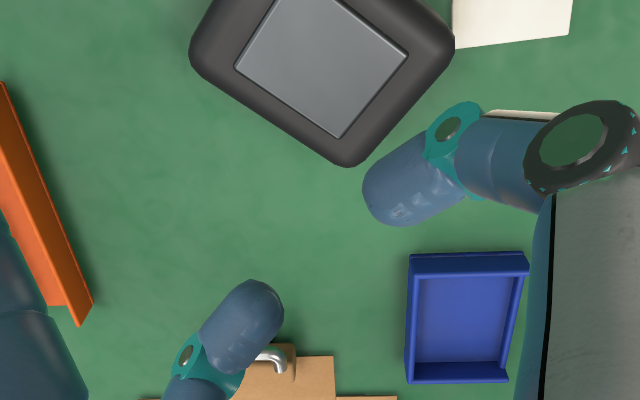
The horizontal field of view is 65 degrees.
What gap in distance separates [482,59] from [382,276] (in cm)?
18.8

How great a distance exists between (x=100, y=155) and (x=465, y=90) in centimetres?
25.7

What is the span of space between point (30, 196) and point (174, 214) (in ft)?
0.322

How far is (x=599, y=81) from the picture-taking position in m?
0.319

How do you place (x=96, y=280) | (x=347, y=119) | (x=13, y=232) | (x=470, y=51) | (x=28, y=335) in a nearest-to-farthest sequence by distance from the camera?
(x=28, y=335) < (x=347, y=119) < (x=470, y=51) < (x=13, y=232) < (x=96, y=280)

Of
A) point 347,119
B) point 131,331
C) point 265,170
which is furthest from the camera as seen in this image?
point 131,331

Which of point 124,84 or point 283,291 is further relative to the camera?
point 283,291

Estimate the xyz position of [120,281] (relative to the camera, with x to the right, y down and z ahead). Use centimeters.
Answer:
(-16.9, 6.9, 42.1)

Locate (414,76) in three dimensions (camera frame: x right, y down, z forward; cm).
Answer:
(4.9, -6.4, 25.9)

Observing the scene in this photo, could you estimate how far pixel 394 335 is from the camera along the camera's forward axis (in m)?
0.449

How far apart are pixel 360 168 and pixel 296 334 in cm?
17.9

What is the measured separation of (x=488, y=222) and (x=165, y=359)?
320mm

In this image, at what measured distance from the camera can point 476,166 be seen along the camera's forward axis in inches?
3.18

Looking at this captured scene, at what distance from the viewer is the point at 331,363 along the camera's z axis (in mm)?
464

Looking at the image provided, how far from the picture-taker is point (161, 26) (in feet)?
1.007

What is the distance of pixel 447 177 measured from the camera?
0.300 ft

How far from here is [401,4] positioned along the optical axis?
0.244 m

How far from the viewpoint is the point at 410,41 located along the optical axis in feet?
0.818

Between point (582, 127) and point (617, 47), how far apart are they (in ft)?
0.979

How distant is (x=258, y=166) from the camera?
1.176 ft

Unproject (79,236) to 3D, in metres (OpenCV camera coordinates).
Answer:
(-0.191, 0.029, 0.396)

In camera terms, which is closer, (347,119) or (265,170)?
(347,119)

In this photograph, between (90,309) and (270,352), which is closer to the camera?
(270,352)
